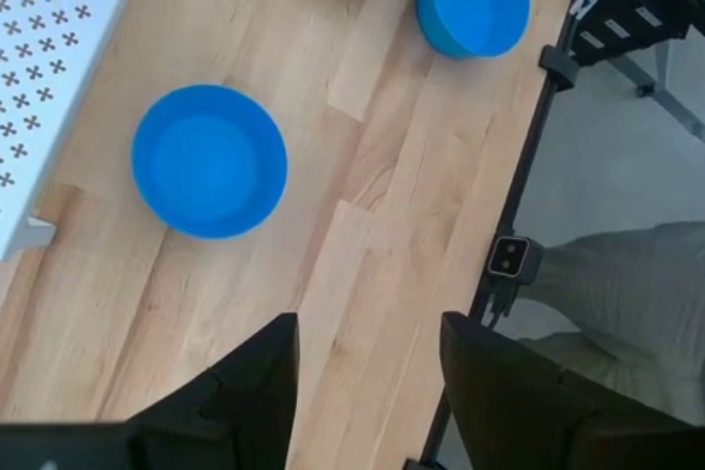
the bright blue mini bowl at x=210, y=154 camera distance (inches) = 16
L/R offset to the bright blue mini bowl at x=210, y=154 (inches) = left: 5
